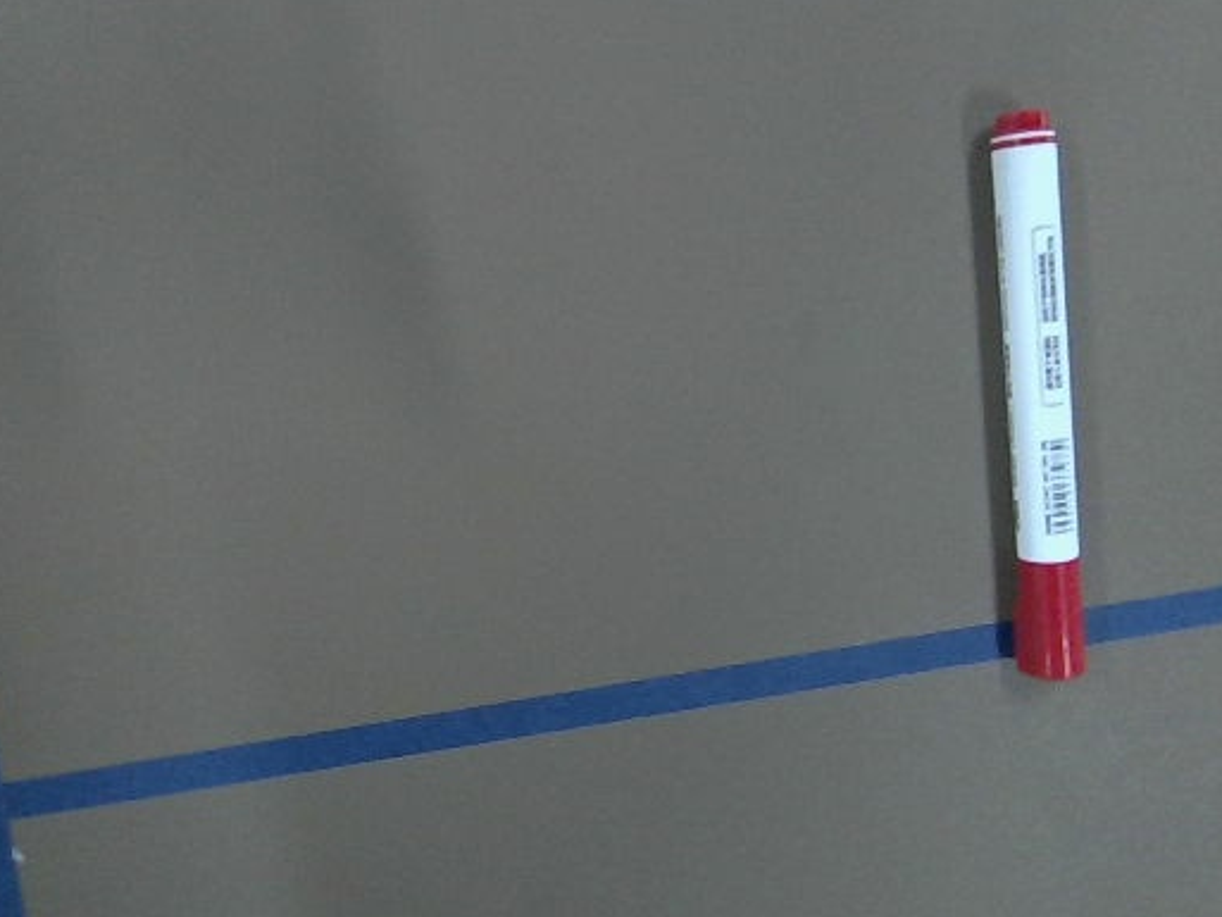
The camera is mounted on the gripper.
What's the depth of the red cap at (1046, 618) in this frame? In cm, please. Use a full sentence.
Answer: The camera is separated from the red cap at (1046, 618) by 29.0 cm.
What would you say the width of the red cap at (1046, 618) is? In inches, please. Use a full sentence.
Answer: The red cap at (1046, 618) has a width of 0.7 in.
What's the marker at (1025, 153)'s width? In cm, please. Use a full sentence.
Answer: The true width of the marker at (1025, 153) is 1.5 cm.
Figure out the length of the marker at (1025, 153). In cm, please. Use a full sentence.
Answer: Taking its longest dimension, the marker at (1025, 153) measures about 14.7 cm.
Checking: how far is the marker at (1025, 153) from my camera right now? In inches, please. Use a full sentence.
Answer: Along the camera's viewing axis, the marker at (1025, 153) is 10.9 in out.
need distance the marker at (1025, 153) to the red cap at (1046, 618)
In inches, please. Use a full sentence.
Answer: The marker at (1025, 153) and the red cap at (1046, 618) sit about 4.7 in from each other.
